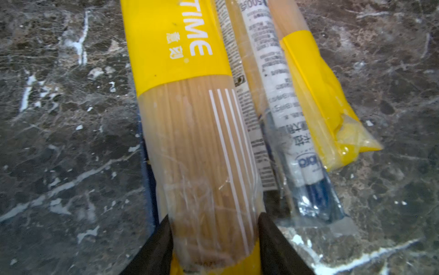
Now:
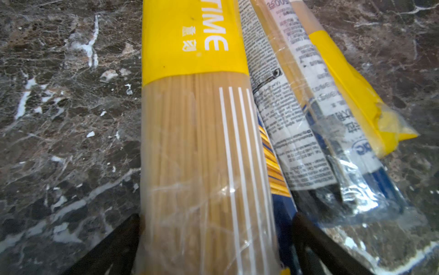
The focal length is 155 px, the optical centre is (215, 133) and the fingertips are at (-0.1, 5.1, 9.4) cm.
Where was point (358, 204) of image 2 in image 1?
[291, 211]
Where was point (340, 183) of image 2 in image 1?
[280, 190]
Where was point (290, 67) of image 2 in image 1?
[252, 75]
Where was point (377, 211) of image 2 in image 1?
[307, 219]
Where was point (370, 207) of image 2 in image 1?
[300, 215]
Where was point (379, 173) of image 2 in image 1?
[320, 185]
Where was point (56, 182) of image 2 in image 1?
[52, 166]
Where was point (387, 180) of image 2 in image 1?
[324, 193]
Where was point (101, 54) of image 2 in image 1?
[90, 52]
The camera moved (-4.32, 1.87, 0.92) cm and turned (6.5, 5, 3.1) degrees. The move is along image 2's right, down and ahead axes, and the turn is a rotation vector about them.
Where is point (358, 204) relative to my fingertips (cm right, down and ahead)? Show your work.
Same point in image 1: (291, 211)
Lens distortion: small
Without the rotation = (291, 211) rotated by (-6.5, -5, -3.1) degrees = (284, 227)
Disparity in x = 284 - 358 = -74 px
Pixels from centre = 284 - 215 = 69 px
Depth = (focal length · move right - pixels from centre · move ahead) / disparity = (155 · (-4.32) - 69 · 0.92) / (-74) = (-669.6 - 63.48) / (-74) = -733.08 / (-74) = 9.9 cm
Right of the camera ≈ 9.2 cm
Down from the camera ≈ 4.3 cm
Offset = (right, down, depth) - fingertips = (9.2, 4.3, 9.9) - (-0.1, 5.1, 9.4) = (9.3, -0.8, 0.5) cm
Between the fingers? no
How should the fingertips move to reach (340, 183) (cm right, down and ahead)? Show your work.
Same point in image 1: (280, 190)
Lens distortion: small
Without the rotation = (280, 190) rotated by (-6.5, -5, -3.1) degrees = (271, 205)
Disparity in x = 271 - 340 = -69 px
Pixels from centre = 271 - 215 = 56 px
Depth = (focal length · move right - pixels from centre · move ahead) / disparity = (155 · (-4.32) - 56 · 0.92) / (-69) = (-669.6 - 51.52) / (-69) = -721.12 / (-69) = 10.5 cm
Right of the camera ≈ 8.6 cm
Down from the camera ≈ 3.2 cm
Offset = (right, down, depth) - fingertips = (8.6, 3.2, 10.5) - (-0.1, 5.1, 9.4) = (8.7, -1.9, 1.1) cm
Between the fingers? no
